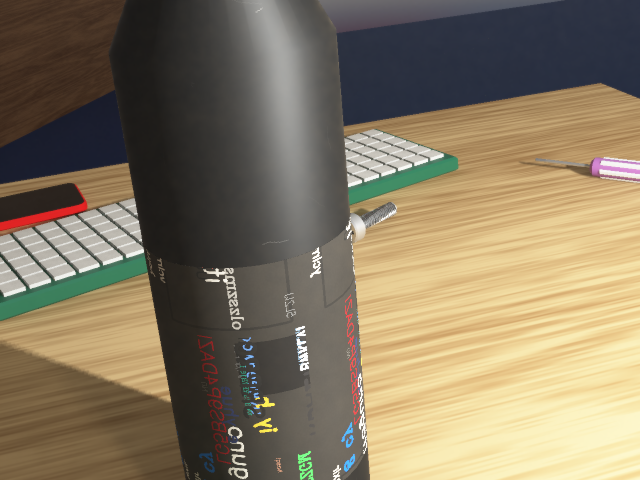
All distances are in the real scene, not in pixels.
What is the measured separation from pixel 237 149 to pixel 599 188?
21.12 inches

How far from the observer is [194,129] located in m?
0.320

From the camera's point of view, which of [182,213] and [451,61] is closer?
[182,213]

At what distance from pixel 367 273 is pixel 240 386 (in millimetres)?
318

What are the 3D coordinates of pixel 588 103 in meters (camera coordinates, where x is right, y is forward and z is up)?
(0.301, 1.011, 0.153)

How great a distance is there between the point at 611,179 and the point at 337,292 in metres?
0.506

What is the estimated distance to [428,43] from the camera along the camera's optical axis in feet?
15.535

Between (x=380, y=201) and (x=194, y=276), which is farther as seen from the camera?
(x=380, y=201)

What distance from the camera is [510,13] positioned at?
5268mm

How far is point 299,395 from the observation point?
14.54 inches

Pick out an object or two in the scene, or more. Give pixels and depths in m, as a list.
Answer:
- bolt (370, 219): 0.729 m

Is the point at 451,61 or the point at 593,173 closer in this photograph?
the point at 593,173

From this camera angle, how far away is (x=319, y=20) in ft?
1.091

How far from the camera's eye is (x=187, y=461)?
403 millimetres

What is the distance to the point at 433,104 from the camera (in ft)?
12.172

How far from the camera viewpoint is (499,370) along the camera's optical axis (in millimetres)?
540

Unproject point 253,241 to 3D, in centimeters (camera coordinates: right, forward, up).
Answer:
(-2.5, 33.7, -0.1)

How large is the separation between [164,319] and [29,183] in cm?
60.5
